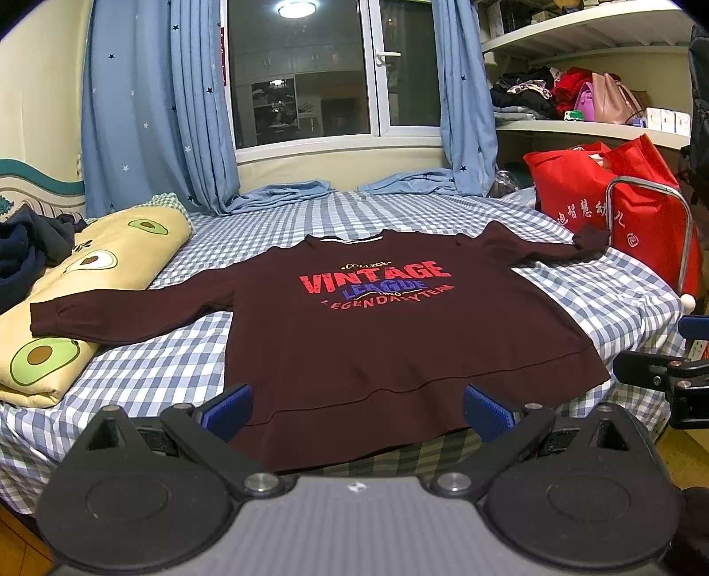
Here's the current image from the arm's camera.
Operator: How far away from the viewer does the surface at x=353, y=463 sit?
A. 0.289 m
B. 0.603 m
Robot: A
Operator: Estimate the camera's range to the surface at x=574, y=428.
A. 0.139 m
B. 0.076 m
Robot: B
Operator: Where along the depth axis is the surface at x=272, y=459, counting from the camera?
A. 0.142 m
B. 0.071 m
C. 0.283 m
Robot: C
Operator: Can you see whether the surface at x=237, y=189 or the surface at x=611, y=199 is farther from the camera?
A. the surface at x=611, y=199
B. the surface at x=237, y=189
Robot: B
